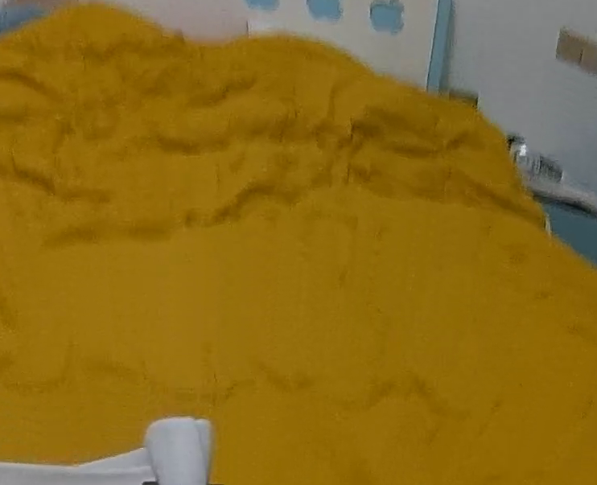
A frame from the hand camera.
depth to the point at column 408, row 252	70.3 cm
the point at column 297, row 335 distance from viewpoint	47.4 cm
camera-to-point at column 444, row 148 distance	117.9 cm
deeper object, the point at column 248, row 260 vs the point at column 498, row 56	the point at column 498, row 56
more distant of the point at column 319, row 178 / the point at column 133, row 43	the point at column 133, row 43
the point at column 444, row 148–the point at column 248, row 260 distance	71.8 cm
